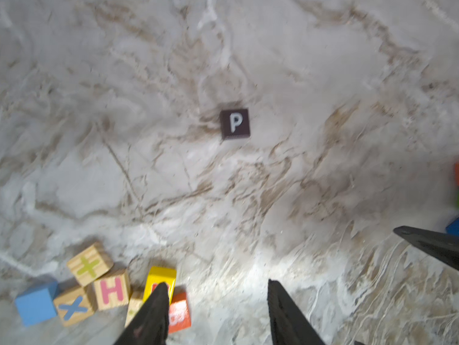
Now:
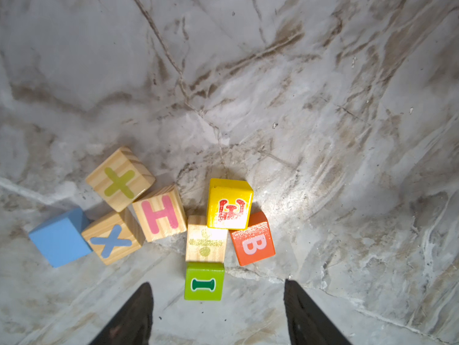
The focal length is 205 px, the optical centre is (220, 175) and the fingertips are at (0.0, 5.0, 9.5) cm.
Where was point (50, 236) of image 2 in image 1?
[30, 300]
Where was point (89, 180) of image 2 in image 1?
[69, 263]
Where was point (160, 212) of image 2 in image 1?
[111, 289]
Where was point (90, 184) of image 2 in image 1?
[69, 266]
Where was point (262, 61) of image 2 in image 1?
[189, 199]
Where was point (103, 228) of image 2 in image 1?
[69, 297]
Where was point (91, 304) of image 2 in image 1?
out of view
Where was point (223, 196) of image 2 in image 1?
[155, 281]
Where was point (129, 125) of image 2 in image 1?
[103, 228]
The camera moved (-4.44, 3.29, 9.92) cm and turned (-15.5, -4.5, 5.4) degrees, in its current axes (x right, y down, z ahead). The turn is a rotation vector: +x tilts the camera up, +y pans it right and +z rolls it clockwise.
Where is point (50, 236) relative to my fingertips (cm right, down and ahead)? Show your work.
In image 1: (30, 300)
Lens distortion: small, but non-square pixels can throw off triangulation
Estimated depth ≈ 13.5 cm
Right of the camera ≈ -11.3 cm
Down from the camera ≈ 3.7 cm
Offset = (right, down, depth) − fingertips = (-11.3, 3.7, 13.5) − (0.0, 5.0, 9.5) = (-11.3, -1.3, 4.0) cm
Would the fingertips close on that exact spot? no
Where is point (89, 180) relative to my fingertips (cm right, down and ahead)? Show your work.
In image 1: (69, 263)
Lens distortion: small, but non-square pixels can throw off triangulation
Estimated depth ≈ 12.8 cm
Right of the camera = (x − centre x) × depth / focal length = (89 − 220) × 12.8 / 205 = -8.2 cm
Down from the camera = (y − centre y) × depth / focal length = (180 − 175) × 12.8 / 205 = 0.3 cm
Offset = (right, down, depth) − fingertips = (-8.2, 0.3, 12.8) − (0.0, 5.0, 9.5) = (-8.2, -4.7, 3.3) cm
Would the fingertips close on that exact spot? no
